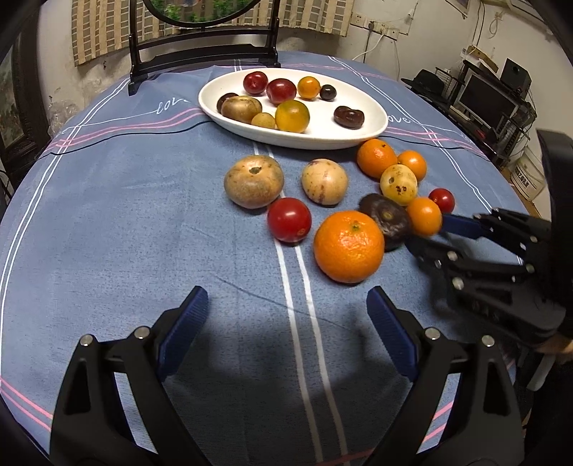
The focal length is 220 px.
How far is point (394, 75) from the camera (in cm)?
104.7
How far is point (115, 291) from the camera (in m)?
0.112
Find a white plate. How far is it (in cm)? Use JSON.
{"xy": [333, 138], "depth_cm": 18.6}
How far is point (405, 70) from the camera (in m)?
1.014
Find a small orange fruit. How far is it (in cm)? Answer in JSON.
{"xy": [349, 240], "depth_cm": 12.0}
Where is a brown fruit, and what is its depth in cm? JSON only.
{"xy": [253, 183], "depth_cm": 14.9}
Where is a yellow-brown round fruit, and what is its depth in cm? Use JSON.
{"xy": [398, 183], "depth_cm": 17.2}
